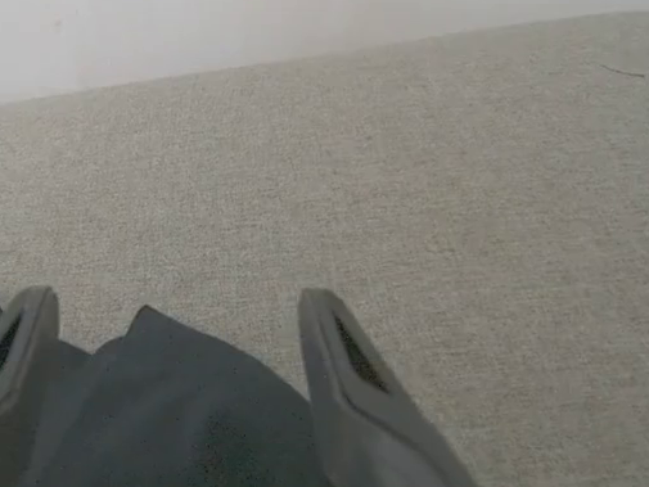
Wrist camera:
> What's the camera depth reading for the spot at (630, 461), in m? Roughly is fine. Reply in plain English.
The depth is 0.20 meters.
> How far off is the spot at (345, 359) from whoever took this picture, in m? Roughly is fine. Reply in plain English.
Somewhere near 0.09 meters.
> Please tell me the depth of the spot at (283, 210) as seen from the camera. I need it in m. Roughly is fine. Reply in plain English.
Around 0.28 meters.
> Looking at this photo, is the spot at (438, 459) farther from the camera than the spot at (275, 333)?
No.
> Depth reading at the spot at (641, 132), in m? Roughly is fine. Reply in plain English.
Somewhere near 0.32 meters.
